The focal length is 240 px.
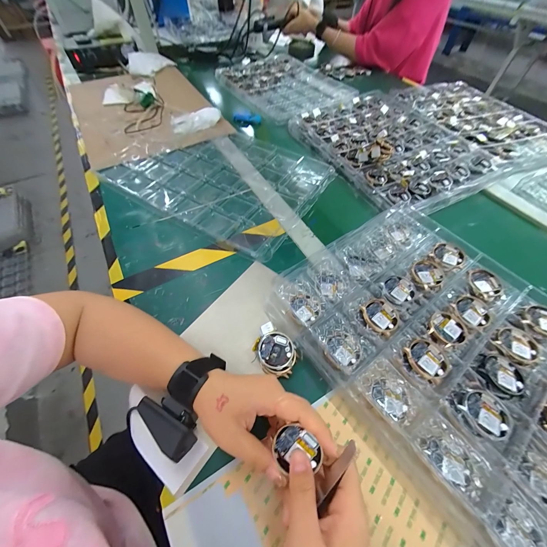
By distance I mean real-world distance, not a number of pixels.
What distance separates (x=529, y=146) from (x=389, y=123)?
0.356 m

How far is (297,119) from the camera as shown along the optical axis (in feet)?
2.247

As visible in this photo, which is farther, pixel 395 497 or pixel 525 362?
pixel 525 362

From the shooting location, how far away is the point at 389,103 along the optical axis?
27.29 inches

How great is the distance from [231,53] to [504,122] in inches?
38.34

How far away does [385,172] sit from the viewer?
53.1 cm

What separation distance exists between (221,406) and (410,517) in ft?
0.704

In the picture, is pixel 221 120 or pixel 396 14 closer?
pixel 221 120

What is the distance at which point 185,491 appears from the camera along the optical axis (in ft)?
0.808

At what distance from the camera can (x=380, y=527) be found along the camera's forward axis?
23.2cm

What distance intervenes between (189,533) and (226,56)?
133.0 centimetres

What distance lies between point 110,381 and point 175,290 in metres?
0.829

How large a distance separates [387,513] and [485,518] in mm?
81

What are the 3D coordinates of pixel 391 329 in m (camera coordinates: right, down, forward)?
(0.145, 0.070, 0.300)

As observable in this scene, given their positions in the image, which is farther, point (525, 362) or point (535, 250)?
point (535, 250)

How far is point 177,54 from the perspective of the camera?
107.1 cm

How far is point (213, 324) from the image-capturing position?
1.149ft

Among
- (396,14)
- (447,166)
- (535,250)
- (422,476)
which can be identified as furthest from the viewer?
(396,14)

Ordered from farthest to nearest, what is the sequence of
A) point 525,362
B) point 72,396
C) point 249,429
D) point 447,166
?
point 72,396 > point 447,166 > point 525,362 > point 249,429

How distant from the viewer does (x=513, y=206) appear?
19.86 inches

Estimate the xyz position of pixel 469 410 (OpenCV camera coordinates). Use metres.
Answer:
(0.203, 0.142, 0.252)

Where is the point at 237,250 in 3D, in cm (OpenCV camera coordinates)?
(-6.3, -3.9, 42.4)

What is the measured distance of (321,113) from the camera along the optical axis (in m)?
0.678
